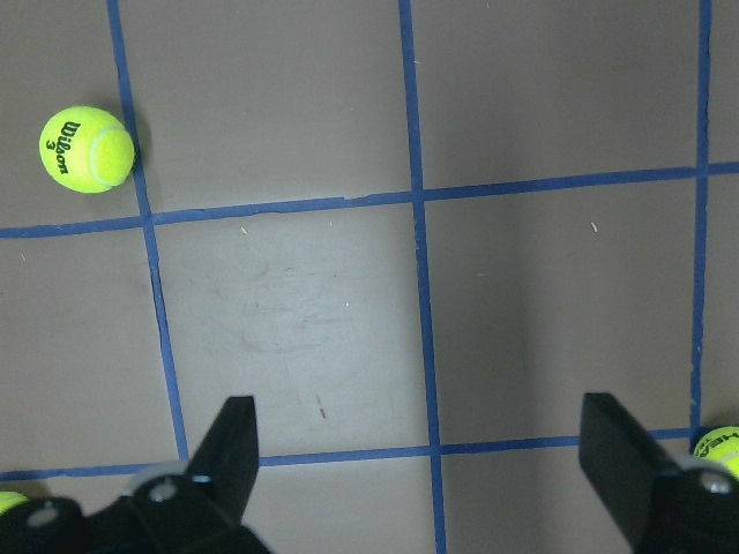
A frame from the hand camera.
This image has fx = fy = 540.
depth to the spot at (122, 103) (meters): 0.46
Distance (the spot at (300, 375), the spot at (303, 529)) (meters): 0.16
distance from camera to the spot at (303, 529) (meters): 0.53
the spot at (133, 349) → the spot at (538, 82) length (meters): 0.43
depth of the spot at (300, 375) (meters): 0.50
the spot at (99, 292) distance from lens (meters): 0.49
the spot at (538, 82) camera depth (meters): 0.44
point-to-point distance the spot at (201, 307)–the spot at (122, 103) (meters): 0.19
